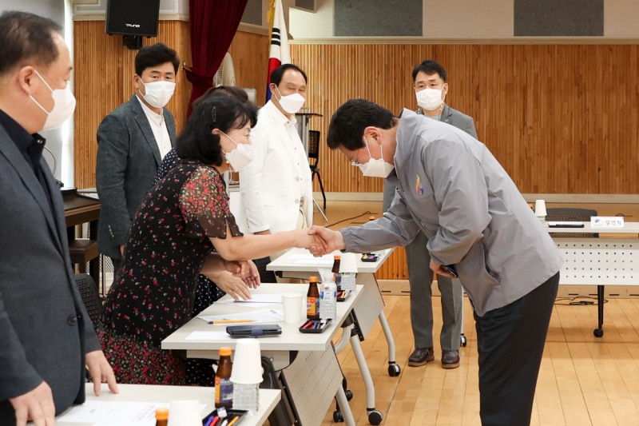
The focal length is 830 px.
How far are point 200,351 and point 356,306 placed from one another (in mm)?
1860

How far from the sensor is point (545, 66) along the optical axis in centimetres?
1420

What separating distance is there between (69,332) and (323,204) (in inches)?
476

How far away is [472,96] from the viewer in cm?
1435

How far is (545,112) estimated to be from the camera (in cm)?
1431

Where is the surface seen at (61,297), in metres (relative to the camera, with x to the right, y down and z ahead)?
(-0.54, 0.18, 1.75)

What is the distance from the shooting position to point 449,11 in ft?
46.2

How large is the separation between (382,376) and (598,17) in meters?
10.7

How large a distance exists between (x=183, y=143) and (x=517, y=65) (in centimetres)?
1230

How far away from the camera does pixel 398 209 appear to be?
3.25 meters

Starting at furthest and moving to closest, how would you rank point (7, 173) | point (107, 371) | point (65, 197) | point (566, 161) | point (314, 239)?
point (566, 161)
point (65, 197)
point (314, 239)
point (107, 371)
point (7, 173)

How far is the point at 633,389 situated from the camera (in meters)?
4.70

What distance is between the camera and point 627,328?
6234mm

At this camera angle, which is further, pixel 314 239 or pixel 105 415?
pixel 314 239

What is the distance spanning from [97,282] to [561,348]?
3.41 m

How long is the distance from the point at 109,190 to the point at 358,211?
28.9ft

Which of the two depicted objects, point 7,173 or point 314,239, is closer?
point 7,173

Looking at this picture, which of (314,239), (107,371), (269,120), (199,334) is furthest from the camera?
(269,120)

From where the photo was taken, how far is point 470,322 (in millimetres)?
6457

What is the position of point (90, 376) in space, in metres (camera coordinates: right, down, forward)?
(-0.58, 0.42, 2.12)

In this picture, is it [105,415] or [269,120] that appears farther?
[269,120]

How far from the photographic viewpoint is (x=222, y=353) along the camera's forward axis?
1964 millimetres

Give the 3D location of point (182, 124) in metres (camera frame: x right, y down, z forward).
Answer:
(-1.39, -0.90, 8.41)
